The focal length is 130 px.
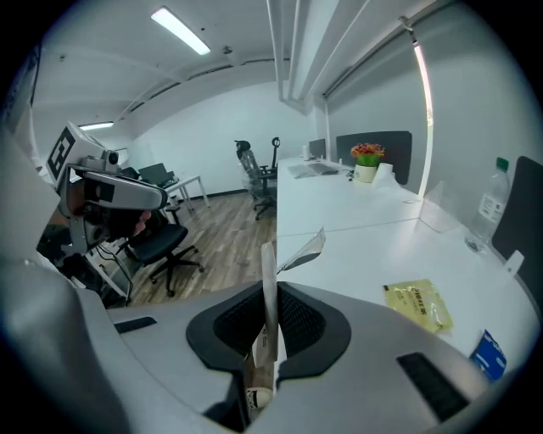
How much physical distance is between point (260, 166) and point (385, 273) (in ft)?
9.311

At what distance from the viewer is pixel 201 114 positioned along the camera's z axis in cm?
231.8

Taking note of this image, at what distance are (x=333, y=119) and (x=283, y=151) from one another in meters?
1.340

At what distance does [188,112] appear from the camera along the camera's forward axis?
2.262 metres

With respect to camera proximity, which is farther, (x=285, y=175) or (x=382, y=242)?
(x=285, y=175)

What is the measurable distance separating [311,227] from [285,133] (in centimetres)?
294.9

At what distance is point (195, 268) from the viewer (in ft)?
4.022

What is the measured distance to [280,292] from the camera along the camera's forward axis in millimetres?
92

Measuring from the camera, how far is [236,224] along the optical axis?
75.66 inches

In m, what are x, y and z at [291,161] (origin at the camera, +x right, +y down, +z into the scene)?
(0.280, -0.810, 1.683)

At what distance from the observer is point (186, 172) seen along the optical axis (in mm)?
3018

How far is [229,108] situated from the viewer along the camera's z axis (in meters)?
2.285

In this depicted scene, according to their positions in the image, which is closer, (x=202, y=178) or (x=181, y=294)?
(x=181, y=294)

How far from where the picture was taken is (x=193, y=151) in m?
2.751

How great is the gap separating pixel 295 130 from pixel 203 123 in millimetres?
2184

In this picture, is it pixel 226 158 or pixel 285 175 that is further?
pixel 226 158

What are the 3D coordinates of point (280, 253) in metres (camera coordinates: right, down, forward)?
(0.018, 0.066, 0.243)
